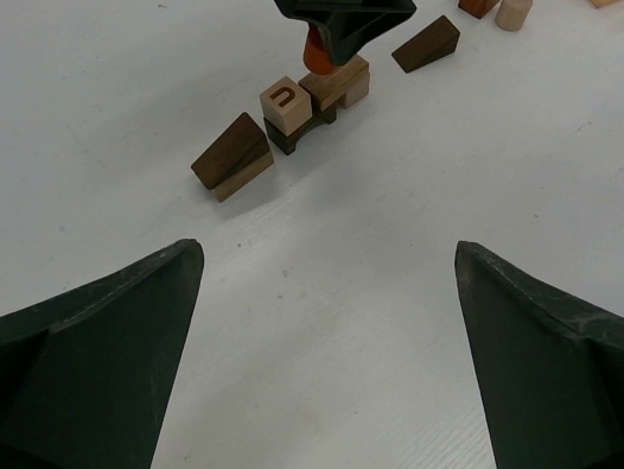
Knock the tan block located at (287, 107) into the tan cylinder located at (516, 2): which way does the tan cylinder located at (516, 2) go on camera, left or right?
Right.
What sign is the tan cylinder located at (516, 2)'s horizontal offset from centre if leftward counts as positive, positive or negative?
Negative.
